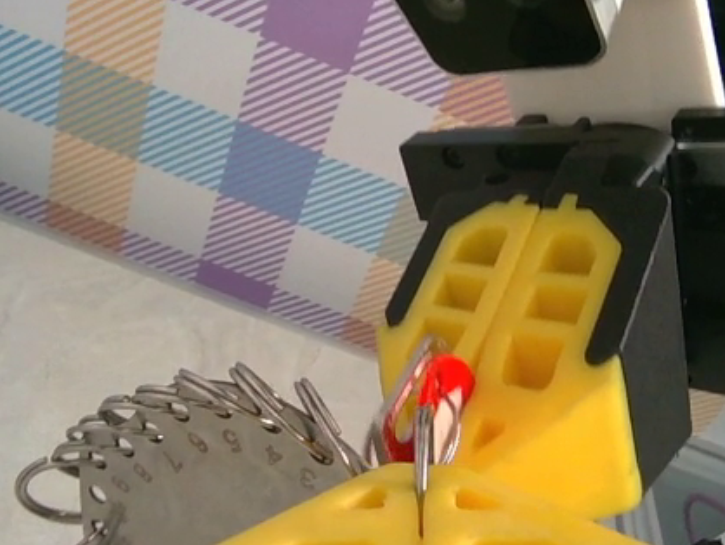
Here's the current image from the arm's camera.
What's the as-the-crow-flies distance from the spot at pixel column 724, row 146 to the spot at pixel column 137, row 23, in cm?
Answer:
around 60.7 cm
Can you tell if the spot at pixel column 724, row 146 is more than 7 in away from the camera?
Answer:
no
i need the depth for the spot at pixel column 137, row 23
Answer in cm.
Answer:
around 63.6 cm
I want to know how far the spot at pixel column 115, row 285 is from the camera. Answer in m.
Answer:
around 0.679 m
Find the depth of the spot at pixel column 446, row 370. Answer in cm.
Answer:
around 11.5 cm
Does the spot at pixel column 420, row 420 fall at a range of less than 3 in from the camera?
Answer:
no
